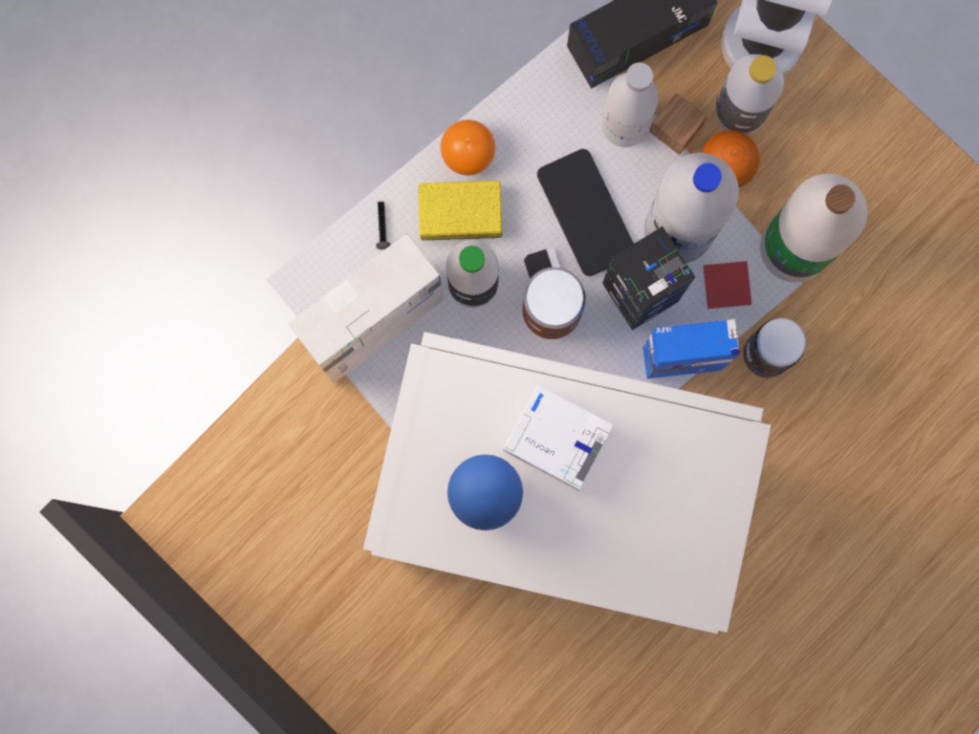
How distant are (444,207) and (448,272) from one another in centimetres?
13.8

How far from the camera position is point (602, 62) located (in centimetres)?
227.7

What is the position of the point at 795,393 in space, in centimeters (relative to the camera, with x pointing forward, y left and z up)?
(233.2, -38.1, -3.3)

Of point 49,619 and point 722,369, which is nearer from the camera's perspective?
point 722,369

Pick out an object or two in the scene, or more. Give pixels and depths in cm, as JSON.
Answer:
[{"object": "bottle", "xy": [749, 94], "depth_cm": 221.6}]

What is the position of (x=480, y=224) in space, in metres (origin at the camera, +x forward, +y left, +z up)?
(2.319, 0.011, 0.177)

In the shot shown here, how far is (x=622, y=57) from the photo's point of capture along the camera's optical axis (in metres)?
2.302

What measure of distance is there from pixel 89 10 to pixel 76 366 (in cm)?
61.6

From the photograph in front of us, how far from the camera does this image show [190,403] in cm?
315.7

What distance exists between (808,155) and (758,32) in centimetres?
20.5

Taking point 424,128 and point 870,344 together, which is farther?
point 424,128

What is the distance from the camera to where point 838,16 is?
3232mm

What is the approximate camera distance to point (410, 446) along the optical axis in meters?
1.847

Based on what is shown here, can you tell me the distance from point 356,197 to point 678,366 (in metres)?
1.109

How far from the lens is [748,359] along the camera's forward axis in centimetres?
230.3

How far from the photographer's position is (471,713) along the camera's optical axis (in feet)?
7.507

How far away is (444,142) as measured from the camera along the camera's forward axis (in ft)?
7.598

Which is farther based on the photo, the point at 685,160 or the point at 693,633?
the point at 693,633
